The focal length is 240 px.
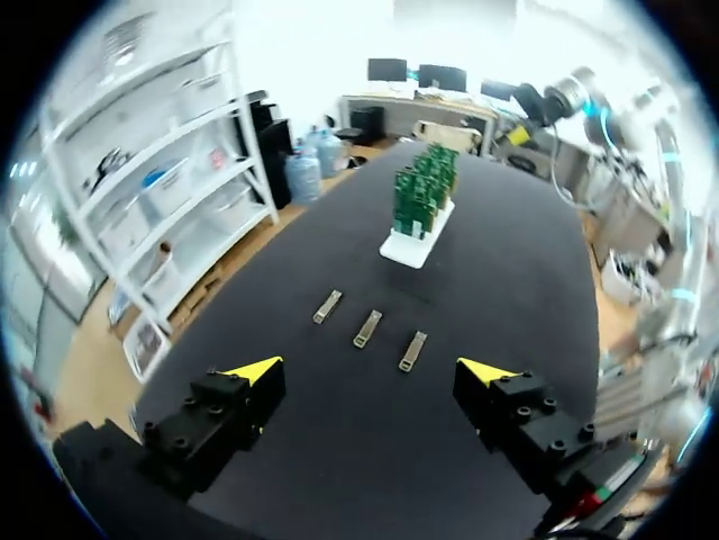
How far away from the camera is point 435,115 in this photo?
2436 mm

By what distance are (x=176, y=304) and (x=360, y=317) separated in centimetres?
138.2

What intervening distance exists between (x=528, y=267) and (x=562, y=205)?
0.397 metres

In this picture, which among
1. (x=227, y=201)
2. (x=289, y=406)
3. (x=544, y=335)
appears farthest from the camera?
(x=227, y=201)

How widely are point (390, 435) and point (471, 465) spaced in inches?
4.33

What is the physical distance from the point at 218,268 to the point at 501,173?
163.6 cm

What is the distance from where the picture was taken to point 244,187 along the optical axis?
4.551ft

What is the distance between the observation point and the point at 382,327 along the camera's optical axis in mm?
327

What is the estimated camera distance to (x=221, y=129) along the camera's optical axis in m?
1.295

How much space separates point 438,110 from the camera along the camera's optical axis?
2363 millimetres

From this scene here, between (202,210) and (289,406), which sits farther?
(202,210)

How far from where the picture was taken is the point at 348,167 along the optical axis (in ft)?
7.499

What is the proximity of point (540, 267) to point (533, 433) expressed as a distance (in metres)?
0.461

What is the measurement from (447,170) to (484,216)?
190mm

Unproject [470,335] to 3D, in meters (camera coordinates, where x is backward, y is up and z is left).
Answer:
(-0.310, -0.087, -0.145)

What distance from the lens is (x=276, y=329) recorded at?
0.329 m

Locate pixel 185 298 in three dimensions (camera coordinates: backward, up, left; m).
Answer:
(-1.194, -0.153, 1.191)

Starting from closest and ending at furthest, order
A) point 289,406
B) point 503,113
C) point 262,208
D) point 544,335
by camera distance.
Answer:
point 289,406
point 544,335
point 262,208
point 503,113

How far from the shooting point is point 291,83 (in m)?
1.616

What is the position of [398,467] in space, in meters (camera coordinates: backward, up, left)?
(-0.202, -0.219, -0.033)

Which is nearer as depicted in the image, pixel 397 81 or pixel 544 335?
pixel 544 335

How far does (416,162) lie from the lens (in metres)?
0.367

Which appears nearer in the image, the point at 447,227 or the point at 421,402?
the point at 421,402
